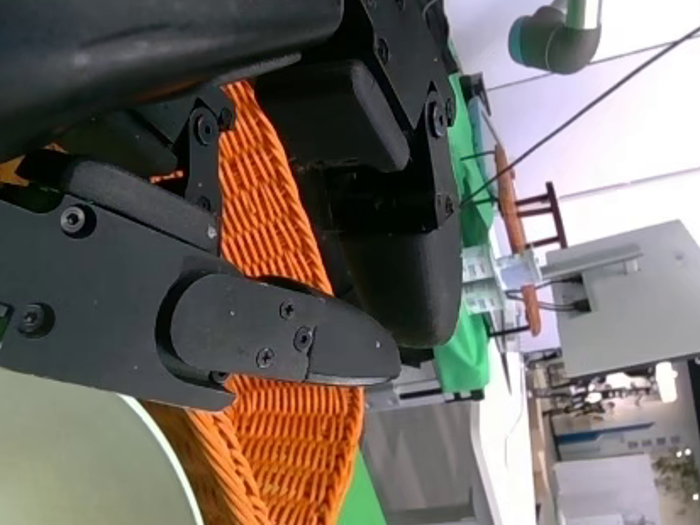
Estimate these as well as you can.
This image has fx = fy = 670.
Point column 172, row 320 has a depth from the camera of 4.1 inches.
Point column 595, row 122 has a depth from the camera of 74.1 inches.
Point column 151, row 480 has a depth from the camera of 9.6 inches.
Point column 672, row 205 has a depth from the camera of 78.0 inches.
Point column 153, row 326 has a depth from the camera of 4.1 inches.
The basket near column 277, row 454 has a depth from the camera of 16.6 inches.
